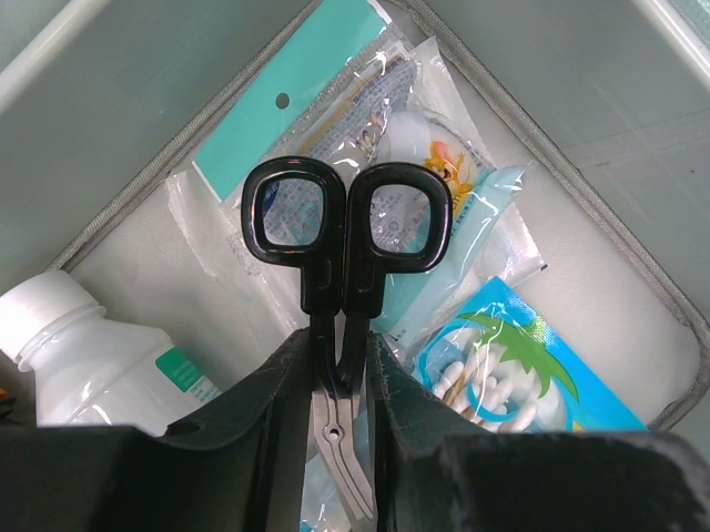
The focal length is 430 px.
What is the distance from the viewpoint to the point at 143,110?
4.92 inches

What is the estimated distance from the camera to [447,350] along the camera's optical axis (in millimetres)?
159

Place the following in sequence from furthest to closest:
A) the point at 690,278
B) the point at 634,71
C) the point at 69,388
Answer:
the point at 690,278 > the point at 69,388 > the point at 634,71

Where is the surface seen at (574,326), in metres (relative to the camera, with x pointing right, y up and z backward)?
(0.082, -0.022, -0.167)

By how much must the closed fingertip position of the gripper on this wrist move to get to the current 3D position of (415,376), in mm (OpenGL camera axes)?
(28, -15, -10)

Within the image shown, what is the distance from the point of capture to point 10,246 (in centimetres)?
12.8

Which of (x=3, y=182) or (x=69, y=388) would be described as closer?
(x=3, y=182)

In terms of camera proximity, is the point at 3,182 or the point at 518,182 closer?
the point at 3,182

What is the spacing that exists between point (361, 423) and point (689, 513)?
13.1 centimetres

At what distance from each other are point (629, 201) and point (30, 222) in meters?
0.190

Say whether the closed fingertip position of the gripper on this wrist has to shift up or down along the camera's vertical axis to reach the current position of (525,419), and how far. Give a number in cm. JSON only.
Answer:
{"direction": "down", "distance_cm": 3.0}

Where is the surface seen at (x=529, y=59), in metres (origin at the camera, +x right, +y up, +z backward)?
(0.051, 0.064, -0.130)

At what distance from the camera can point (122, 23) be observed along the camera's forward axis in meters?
0.094

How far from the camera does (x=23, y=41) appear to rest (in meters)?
0.086

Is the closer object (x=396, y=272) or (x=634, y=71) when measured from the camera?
(x=634, y=71)

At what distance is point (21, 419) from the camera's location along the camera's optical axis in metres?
0.146

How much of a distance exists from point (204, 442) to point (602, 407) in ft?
0.487

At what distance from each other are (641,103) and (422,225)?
0.217 ft

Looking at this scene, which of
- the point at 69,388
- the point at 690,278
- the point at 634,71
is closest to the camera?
the point at 634,71

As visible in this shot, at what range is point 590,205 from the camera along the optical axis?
0.164m

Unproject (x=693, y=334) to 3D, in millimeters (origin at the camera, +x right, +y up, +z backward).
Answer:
(131, -26, -169)

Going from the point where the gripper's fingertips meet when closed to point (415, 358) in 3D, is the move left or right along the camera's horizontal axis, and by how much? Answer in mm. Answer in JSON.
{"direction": "right", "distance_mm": 28}

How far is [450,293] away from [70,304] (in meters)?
0.122

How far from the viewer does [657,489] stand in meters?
0.031

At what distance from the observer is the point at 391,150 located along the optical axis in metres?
0.127

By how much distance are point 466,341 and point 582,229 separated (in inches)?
2.50

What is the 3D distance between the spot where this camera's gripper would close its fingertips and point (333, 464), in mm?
45
